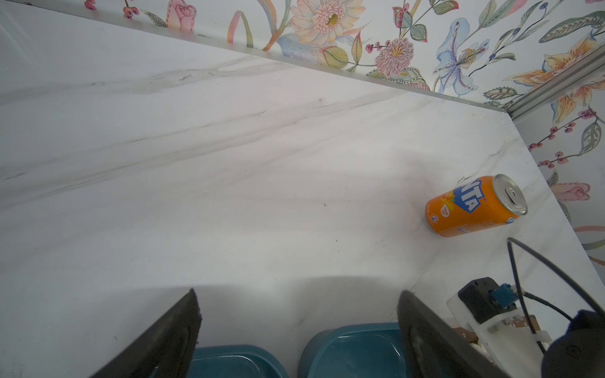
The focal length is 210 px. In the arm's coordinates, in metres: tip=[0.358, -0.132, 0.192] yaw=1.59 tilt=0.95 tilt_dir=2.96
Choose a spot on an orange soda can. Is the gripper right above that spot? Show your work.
Orange soda can: pixel (486, 203)
Spot straight below the gripper: (254, 300)
Gap right in the picture ≈ 0.283 m
Gap up in the picture ≈ 0.105 m
Picture right, in the arm's axes = (cos(yaw), sin(yaw)) = (cos(1.59), sin(1.59)) = (-0.019, 1.000)
Picture up, in the arm's axes = (-sin(yaw), cos(yaw)) = (-1.000, -0.019)
Move = gap right * picture right + gap up * picture up = 0.283 * (-0.019, 1.000) + 0.105 * (-1.000, -0.019) = (-0.110, 0.281) m
Goal = tip + move = (0.358, -0.132) + (-0.110, 0.281) = (0.248, 0.149) m
Length of the move = sqrt((-0.110)^2 + 0.281^2) = 0.302 m
Lined up (within 0.02 m)? 0.302 >= 0.02, so no
